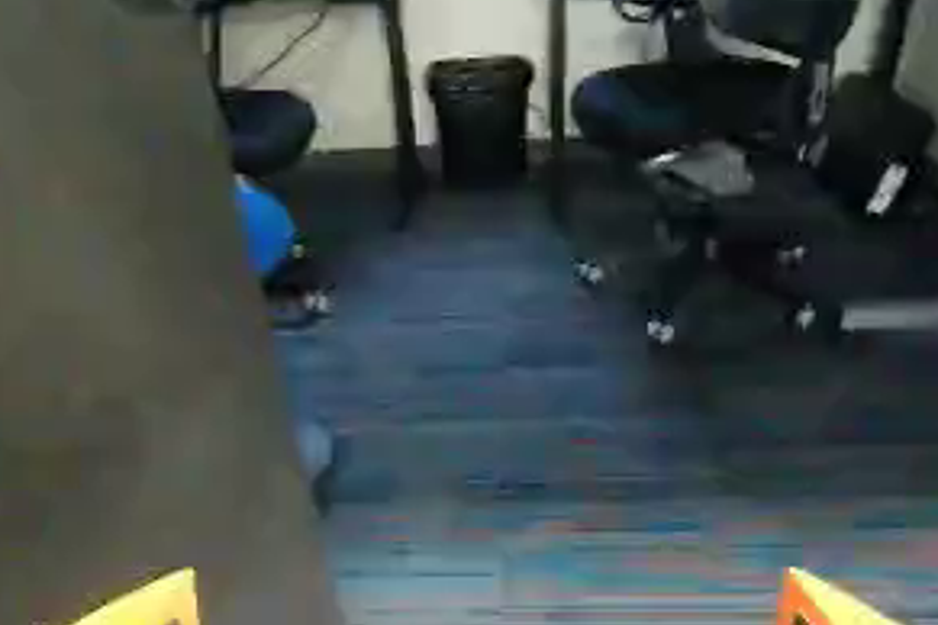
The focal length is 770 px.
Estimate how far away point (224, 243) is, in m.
0.623
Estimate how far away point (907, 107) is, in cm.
239.9
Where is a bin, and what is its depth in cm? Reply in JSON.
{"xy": [481, 95], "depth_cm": 264.5}
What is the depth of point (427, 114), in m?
2.938
